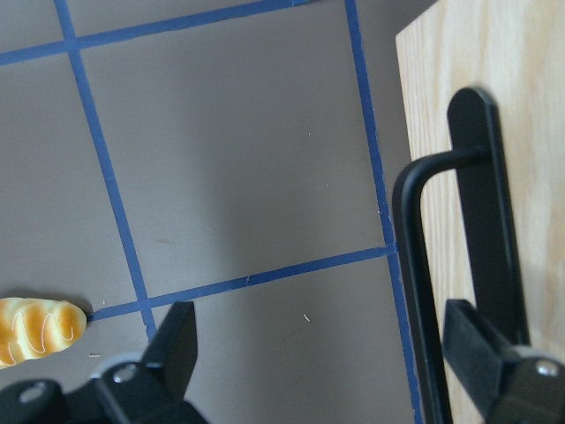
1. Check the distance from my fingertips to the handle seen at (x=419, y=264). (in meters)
The handle seen at (x=419, y=264) is 0.042 meters away.
